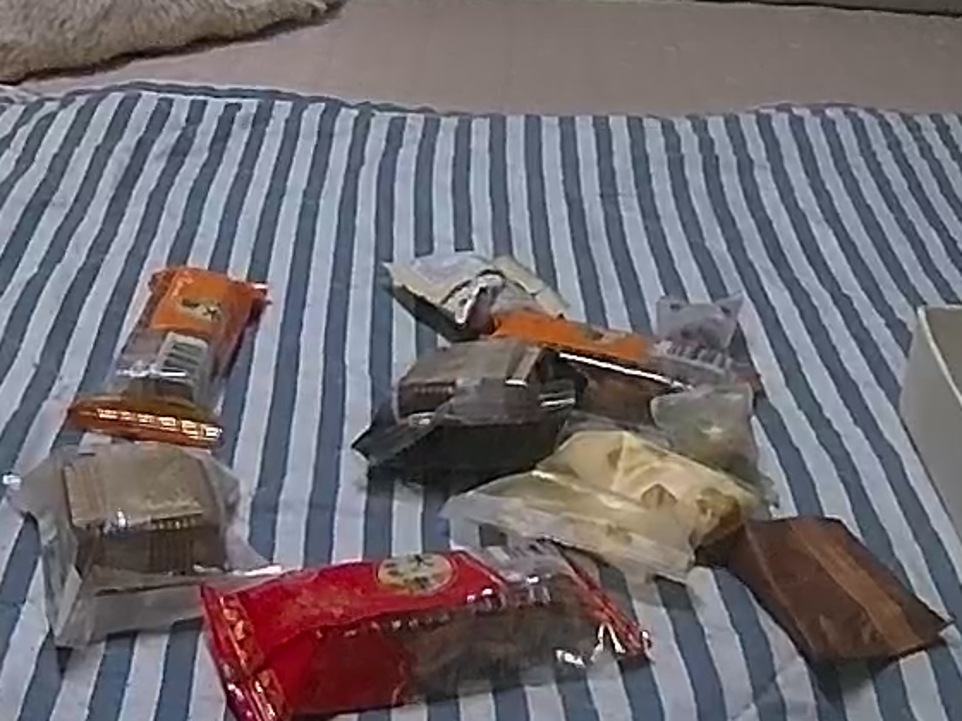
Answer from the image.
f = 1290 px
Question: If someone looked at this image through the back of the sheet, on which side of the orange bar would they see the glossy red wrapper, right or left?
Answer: left

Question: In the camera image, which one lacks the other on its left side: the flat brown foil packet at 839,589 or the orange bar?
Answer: the orange bar

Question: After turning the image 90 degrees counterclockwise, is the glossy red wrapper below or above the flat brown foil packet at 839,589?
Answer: below

